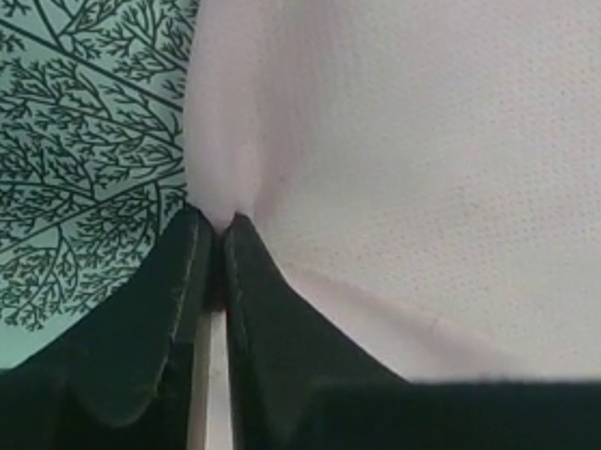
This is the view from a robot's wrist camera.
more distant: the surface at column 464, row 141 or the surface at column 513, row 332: The surface at column 513, row 332
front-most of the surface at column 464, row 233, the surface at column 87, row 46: The surface at column 87, row 46
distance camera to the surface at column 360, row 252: 157 mm
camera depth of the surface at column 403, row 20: 130 mm
